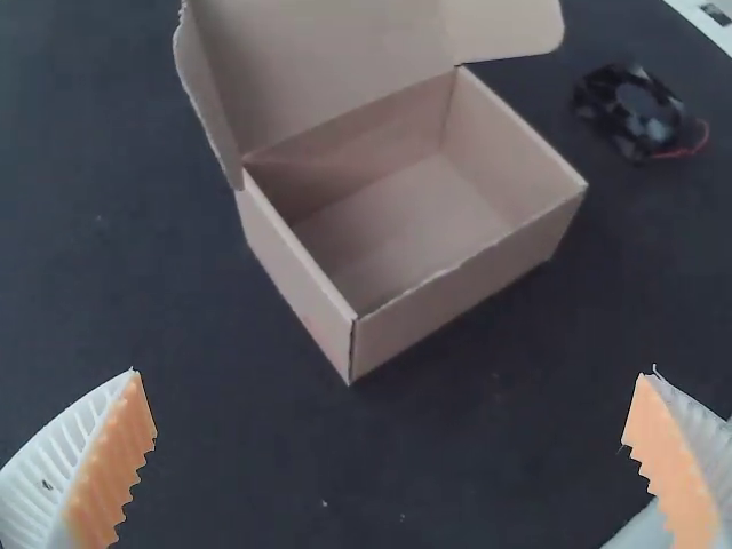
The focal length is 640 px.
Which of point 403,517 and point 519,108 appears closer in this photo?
point 403,517

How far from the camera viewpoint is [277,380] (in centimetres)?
38.1

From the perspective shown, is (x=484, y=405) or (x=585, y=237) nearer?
(x=484, y=405)

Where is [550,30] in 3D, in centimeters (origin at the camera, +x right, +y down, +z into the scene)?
(9.8, -16.0, 35.5)

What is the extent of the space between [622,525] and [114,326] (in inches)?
14.08

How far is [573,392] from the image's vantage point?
1.299 ft

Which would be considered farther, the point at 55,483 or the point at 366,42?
the point at 366,42

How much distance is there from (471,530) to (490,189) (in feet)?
0.791

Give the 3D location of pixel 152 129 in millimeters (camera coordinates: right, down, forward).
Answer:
(-201, -129, 475)

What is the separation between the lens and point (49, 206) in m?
0.428

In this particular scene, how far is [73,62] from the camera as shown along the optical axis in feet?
1.691

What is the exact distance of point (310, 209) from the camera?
1.439 ft

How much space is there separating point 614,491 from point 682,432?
296 millimetres

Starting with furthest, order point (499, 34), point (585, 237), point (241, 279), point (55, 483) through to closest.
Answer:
point (585, 237)
point (241, 279)
point (499, 34)
point (55, 483)

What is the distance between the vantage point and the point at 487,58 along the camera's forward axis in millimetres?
394

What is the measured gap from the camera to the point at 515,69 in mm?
551

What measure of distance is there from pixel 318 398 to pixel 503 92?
1.050 feet

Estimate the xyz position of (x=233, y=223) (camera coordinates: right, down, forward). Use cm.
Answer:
(-11.4, -4.4, 43.6)

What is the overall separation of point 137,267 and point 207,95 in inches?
6.67

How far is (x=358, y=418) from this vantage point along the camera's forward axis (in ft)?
1.229

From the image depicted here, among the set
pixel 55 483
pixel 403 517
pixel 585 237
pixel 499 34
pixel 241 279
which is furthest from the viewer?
pixel 585 237

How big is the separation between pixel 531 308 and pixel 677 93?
1.086 ft

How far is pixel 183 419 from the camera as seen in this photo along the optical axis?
1.184 ft
